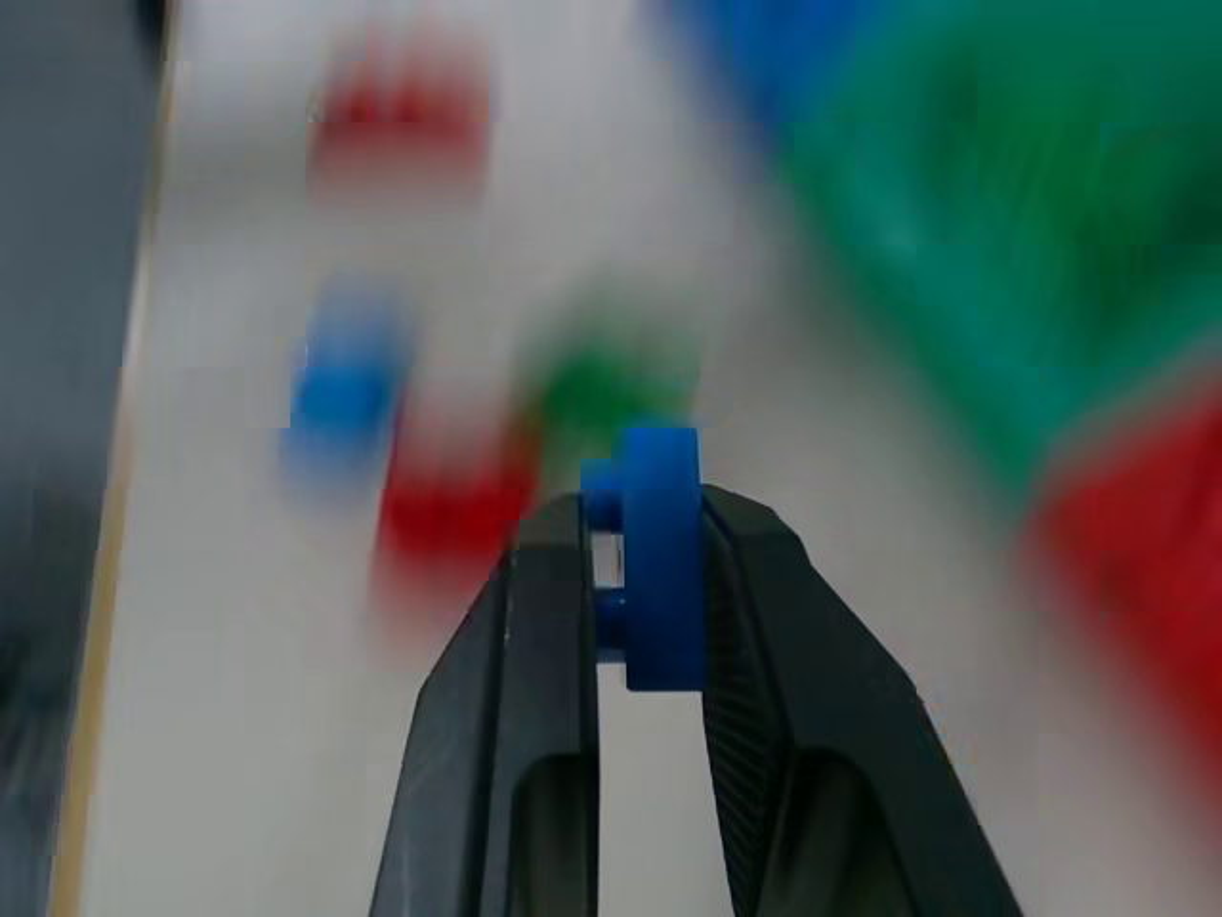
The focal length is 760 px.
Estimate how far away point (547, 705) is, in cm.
6.2
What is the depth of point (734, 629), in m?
0.07
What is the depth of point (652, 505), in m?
0.09
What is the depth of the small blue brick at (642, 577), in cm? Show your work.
Real size ≈ 3.1 cm
Edge pixels: (640, 428), (644, 690)
Size in pixels = √((644 − 640)² + (690 − 428)²) = 262 px
Distance from the camera = focal length × real size / size in pixels = 760 × 3.1 / 262 = 9.0 cm
